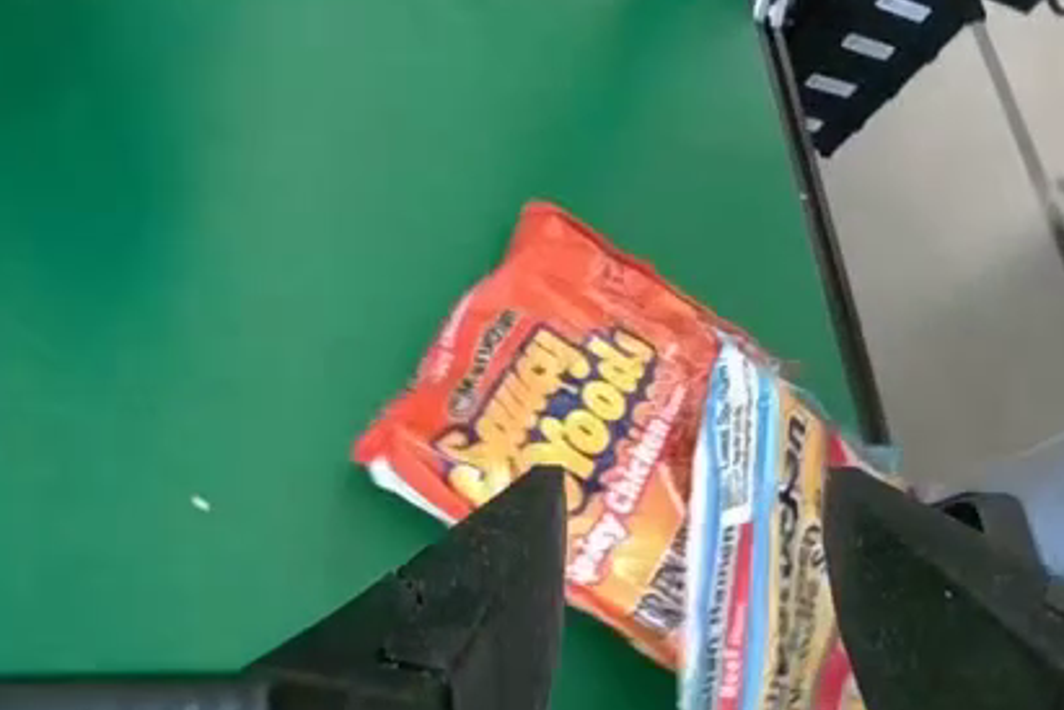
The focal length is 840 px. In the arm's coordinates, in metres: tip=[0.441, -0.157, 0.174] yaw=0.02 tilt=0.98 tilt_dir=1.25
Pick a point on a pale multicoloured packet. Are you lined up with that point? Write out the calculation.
Pale multicoloured packet: pixel (762, 594)
Going straight down, the gripper lands at: (391, 698)
Error right in the image ≈ 0.076 m
Error up in the image ≈ 0.020 m
Image right, in the arm's axes = (cos(yaw), sin(yaw)) = (cos(0.02), sin(0.02)) = (1.000, 0.020)
Image up, in the arm's axes = (-sin(yaw), cos(yaw)) = (-0.020, 1.000)
Move = error right × image right + error up × image up = 0.076 × (1.000, 0.020) + 0.020 × (-0.020, 1.000) = (0.076, 0.022) m
New position = tip + move = (0.441, -0.157) + (0.076, 0.022) = (0.517, -0.135) m
Distance to move = √(0.076² + 0.022²) = 0.079 m
Lined up (within 0.02 m)? 0.079 ≥ 0.02, so no
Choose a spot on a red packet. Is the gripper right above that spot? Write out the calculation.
Red packet: pixel (529, 415)
Going straight down, the gripper lands at: (391, 698)
Error right in the image ≈ 0.022 m
Error up in the image ≈ 0.079 m
Image right, in the arm's axes = (cos(yaw), sin(yaw)) = (cos(0.02), sin(0.02)) = (1.000, 0.020)
Image up, in the arm's axes = (-sin(yaw), cos(yaw)) = (-0.020, 1.000)
Move = error right × image right + error up × image up = 0.022 × (1.000, 0.020) + 0.079 × (-0.020, 1.000) = (0.020, 0.079) m
New position = tip + move = (0.441, -0.157) + (0.020, 0.079) = (0.461, -0.078) m
Distance to move = √(0.020² + 0.079²) = 0.081 m
Lined up (within 0.02 m)? 0.081 ≥ 0.02, so no
